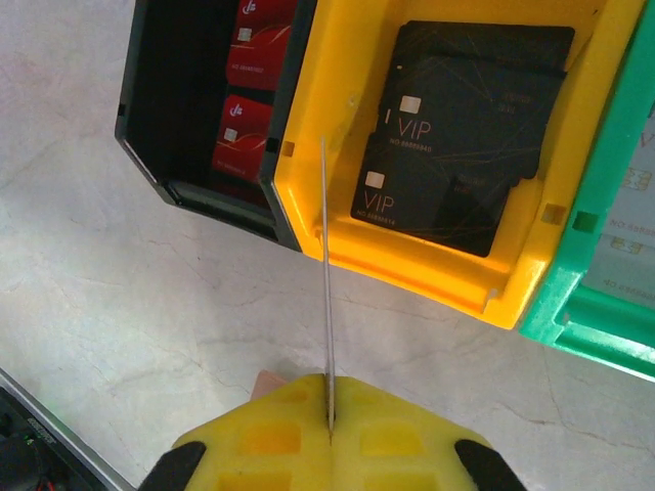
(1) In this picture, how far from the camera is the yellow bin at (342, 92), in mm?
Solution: Estimated at 199 millimeters.
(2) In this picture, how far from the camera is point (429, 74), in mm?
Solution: Estimated at 226 millimeters.
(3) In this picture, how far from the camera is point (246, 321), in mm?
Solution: Estimated at 303 millimeters.
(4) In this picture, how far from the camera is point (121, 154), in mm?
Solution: Estimated at 357 millimeters.
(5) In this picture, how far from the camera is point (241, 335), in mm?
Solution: Estimated at 307 millimeters.
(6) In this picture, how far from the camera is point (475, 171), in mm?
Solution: Estimated at 219 millimeters.
